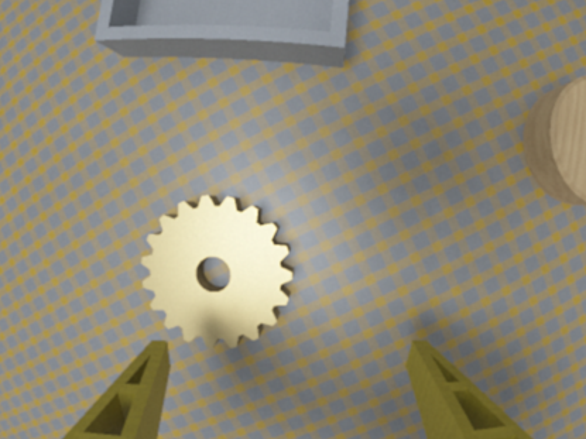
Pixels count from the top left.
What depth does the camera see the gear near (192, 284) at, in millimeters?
148 millimeters
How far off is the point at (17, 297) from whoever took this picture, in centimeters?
16.7 centimeters
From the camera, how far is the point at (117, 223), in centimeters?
16.0 centimeters
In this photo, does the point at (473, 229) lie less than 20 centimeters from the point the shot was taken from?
Yes
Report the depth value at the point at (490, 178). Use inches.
5.8 inches
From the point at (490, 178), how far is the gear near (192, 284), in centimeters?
10.8 centimeters
